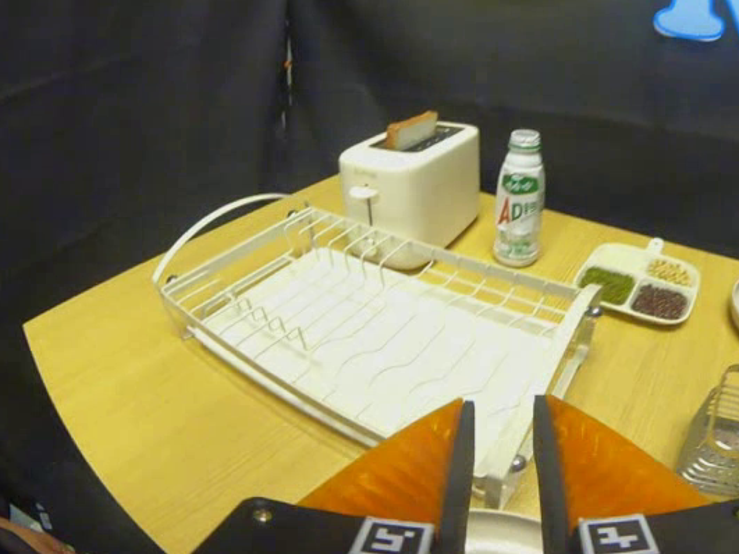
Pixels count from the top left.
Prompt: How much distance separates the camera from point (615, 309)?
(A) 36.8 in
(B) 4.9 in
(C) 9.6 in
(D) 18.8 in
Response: (D) 18.8 in

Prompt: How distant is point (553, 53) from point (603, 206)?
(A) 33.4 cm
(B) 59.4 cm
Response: (A) 33.4 cm

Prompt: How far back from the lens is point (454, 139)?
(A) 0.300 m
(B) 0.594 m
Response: (B) 0.594 m

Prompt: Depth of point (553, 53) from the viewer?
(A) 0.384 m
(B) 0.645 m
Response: (B) 0.645 m

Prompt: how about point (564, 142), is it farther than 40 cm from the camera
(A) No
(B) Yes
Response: (B) Yes

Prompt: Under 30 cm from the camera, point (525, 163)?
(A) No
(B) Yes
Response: (A) No

